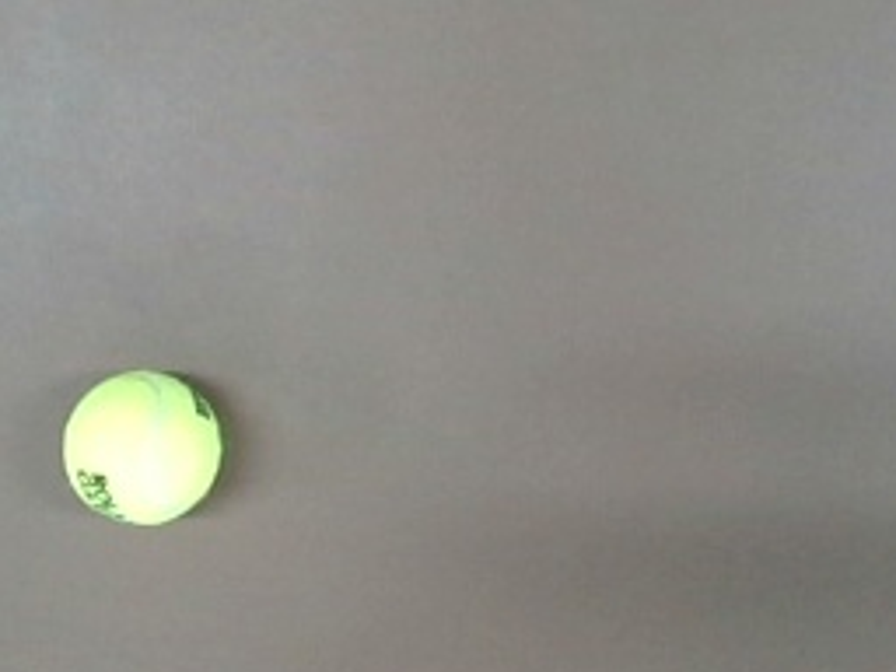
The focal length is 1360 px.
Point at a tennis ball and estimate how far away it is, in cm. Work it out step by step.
Location: (141, 432)
Endpoints: (64, 448), (222, 448)
Size in the image = 222 - 64 = 158 px
Physical size ≈ 6.8 cm
Depth = focal length * physical size / size in the image = 1360 * 6.8 / 158 = 58.5 cm
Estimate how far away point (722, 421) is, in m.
0.636
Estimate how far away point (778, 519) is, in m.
0.640
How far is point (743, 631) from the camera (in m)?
0.644
